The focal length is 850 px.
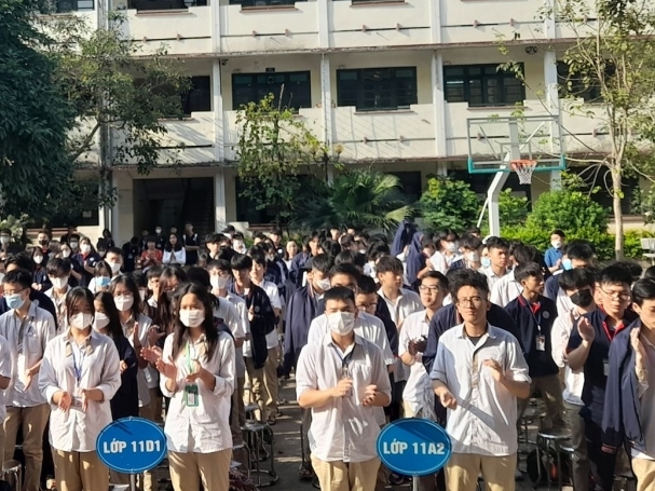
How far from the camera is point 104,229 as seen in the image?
24.6 meters

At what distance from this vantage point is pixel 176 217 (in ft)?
94.1

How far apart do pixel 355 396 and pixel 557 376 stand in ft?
9.17

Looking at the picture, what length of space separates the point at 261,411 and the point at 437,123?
18.5 m

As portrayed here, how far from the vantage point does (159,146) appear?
980 inches

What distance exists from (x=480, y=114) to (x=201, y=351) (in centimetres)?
2261

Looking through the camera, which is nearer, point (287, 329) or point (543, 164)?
point (287, 329)

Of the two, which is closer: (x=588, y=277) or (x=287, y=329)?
(x=588, y=277)

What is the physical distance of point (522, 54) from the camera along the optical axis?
2726cm

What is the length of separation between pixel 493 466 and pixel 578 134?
22661 millimetres

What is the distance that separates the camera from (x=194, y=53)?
2552 cm

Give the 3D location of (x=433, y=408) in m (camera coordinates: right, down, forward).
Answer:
(0.69, 1.09, 5.85)

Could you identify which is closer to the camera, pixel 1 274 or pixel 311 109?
pixel 1 274

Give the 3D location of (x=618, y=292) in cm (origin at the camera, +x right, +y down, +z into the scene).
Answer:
(198, 32, 621)

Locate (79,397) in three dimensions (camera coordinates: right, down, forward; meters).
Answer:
(-1.59, 0.98, 5.31)

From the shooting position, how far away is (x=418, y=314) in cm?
691

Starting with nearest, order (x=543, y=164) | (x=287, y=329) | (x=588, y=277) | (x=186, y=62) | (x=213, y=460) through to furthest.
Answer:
(x=213, y=460), (x=588, y=277), (x=287, y=329), (x=543, y=164), (x=186, y=62)

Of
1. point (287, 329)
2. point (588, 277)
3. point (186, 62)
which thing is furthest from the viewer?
point (186, 62)

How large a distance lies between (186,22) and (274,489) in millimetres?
20752

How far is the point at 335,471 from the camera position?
526 centimetres

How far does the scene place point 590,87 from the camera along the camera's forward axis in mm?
25121

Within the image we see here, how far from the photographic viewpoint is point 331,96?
26635 millimetres

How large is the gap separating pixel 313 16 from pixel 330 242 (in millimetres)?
13712
